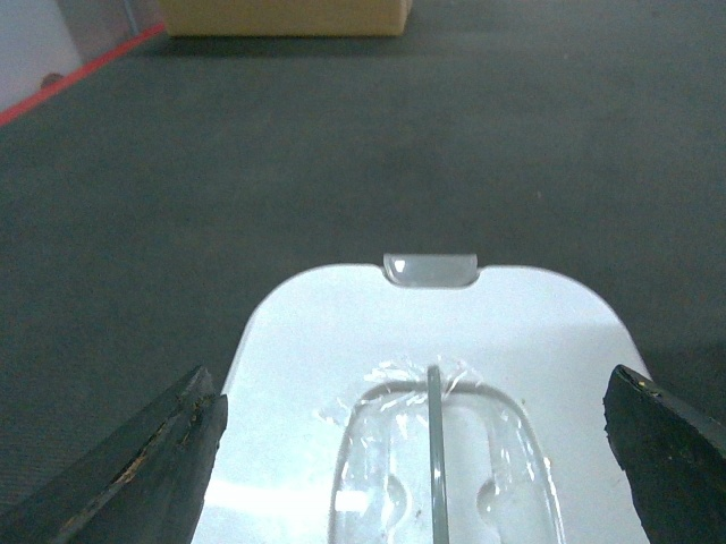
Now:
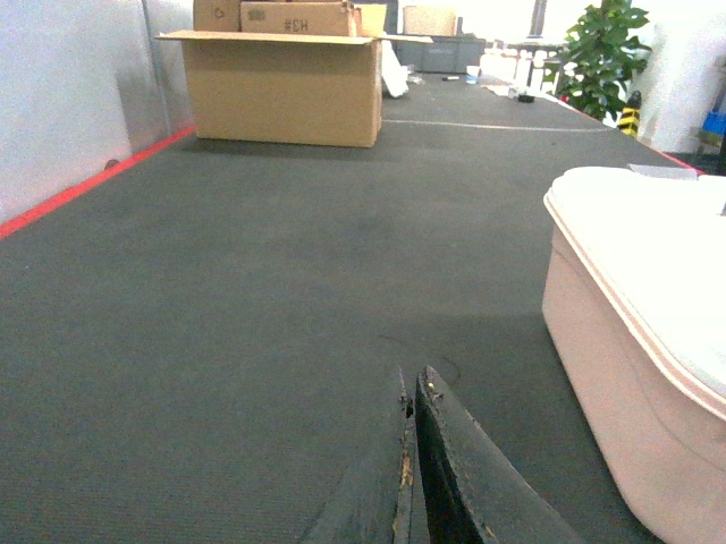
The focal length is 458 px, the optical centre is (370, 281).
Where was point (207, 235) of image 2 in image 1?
[153, 192]
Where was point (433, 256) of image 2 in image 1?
[508, 218]
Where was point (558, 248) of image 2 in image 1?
out of view
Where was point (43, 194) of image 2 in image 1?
out of view
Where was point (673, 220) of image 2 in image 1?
out of view
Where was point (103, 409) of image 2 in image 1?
out of view
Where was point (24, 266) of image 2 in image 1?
out of view
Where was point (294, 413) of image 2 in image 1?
out of view
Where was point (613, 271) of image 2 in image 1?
out of view
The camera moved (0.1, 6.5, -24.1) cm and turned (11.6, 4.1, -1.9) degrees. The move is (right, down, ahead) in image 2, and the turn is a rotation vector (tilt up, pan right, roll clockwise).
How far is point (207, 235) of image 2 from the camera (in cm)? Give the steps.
Match in image 1: (153, 192)
Lens distortion: small
Without the rotation = (153, 192) rotated by (-11.6, -4.1, 1.9) degrees = (118, 277)
Shift in x = 118 - 207 = -89 px
Pixels from centre = 118 - 370 = -252 px
Depth = (focal length * move right - pixels from centre * move ahead) / shift = (458 * 0.1 - (-252) * (-24.1)) / (-89) = (45.8 - 6073.2) / (-89) = -6027.4 / (-89) = 67.7 cm
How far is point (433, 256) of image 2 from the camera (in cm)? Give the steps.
Match in image 1: (508, 218)
Lens distortion: small
Without the rotation = (508, 218) rotated by (-11.6, -4.1, 1.9) degrees = (473, 315)
Shift in y = 315 - 256 = 59 px
Pixels from centre = 315 - 281 = 34 px
Depth = (focal length * move down - pixels from centre * move ahead) / shift = (458 * 6.5 - 34 * (-24.1)) / 59 = (2977 - (-819.4)) / 59 = 3796.4 / 59 = 64.3 cm
